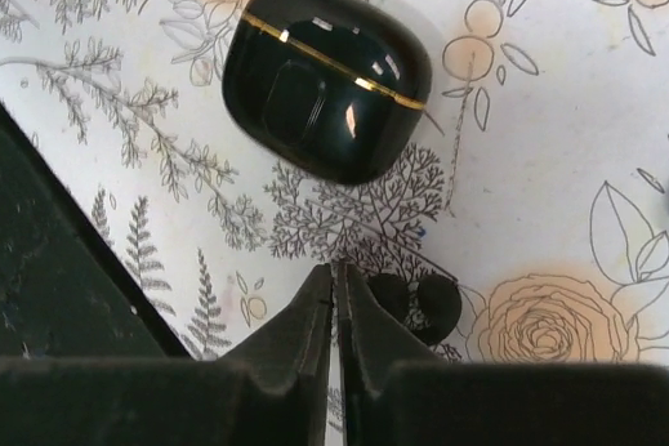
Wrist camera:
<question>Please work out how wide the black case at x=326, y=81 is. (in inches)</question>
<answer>2.0 inches</answer>
